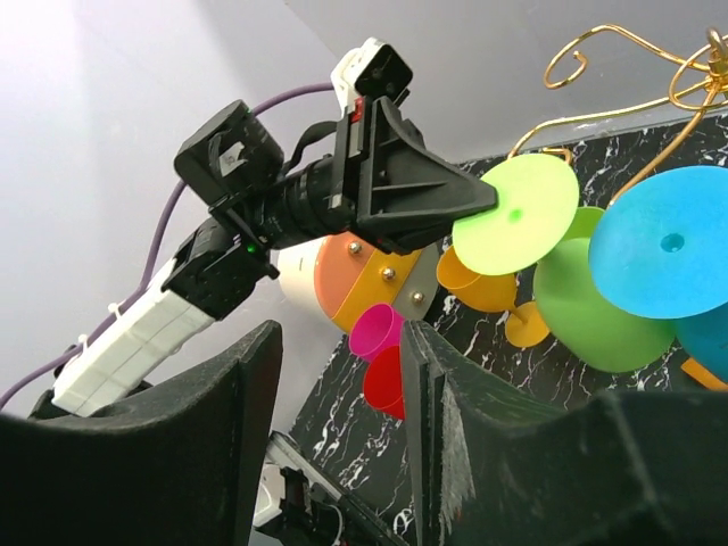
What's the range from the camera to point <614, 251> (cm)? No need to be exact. ~22 cm
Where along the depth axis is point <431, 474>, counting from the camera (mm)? ~96 mm
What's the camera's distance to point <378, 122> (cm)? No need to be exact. ~31 cm
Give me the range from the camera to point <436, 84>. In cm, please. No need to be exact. ~89 cm
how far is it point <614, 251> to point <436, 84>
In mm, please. ~770 mm
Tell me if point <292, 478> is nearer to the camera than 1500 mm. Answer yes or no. yes
